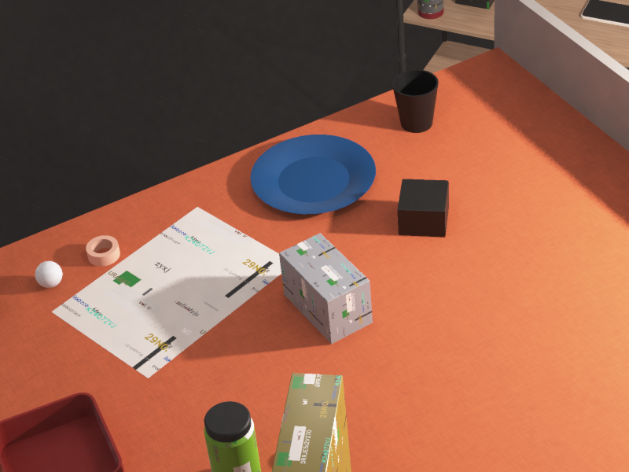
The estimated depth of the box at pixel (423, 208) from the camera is 2.14 metres.
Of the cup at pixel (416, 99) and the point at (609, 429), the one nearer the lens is the point at (609, 429).
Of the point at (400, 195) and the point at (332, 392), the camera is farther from the point at (400, 195).
